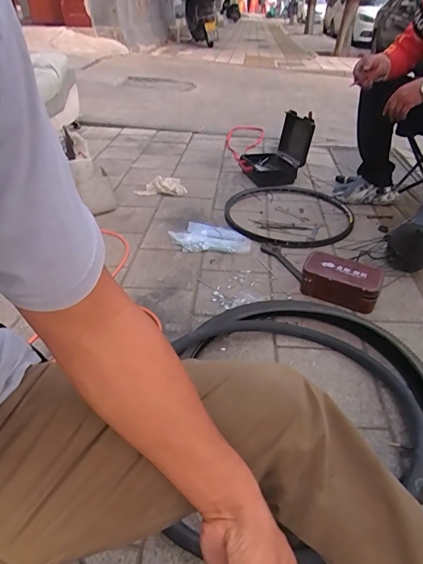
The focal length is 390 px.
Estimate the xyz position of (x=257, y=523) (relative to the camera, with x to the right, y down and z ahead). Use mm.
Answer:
(44, 230, 362)

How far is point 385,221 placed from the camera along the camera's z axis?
5.175 ft

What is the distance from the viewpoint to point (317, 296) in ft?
3.866

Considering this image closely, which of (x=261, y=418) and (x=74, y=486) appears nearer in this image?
(x=74, y=486)

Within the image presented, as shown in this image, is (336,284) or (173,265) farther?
(173,265)

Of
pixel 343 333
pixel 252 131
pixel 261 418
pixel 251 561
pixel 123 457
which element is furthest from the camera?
pixel 252 131

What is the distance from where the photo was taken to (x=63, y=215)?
30.3 centimetres

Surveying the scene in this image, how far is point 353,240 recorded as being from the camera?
1.464 m

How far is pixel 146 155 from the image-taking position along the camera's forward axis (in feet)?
7.305

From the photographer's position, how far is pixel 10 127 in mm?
254

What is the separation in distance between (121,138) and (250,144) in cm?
80.5

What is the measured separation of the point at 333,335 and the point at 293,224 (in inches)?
26.66

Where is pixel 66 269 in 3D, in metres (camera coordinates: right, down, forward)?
(-0.111, -0.010, 0.310)

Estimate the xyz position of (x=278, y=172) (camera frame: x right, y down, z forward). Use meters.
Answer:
(0.350, -0.563, 2.010)

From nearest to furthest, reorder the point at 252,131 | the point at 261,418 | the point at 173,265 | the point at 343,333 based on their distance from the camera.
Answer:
1. the point at 261,418
2. the point at 343,333
3. the point at 173,265
4. the point at 252,131

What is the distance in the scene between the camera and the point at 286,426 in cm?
44.5

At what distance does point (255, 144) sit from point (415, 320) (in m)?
1.742

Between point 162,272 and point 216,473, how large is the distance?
39.50 inches

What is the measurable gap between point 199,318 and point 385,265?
2.216ft

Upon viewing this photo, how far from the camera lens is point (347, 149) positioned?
2.248 meters

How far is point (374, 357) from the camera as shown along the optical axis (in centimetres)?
97.0

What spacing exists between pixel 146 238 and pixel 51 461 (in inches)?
46.69

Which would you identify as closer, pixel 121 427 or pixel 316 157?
pixel 121 427
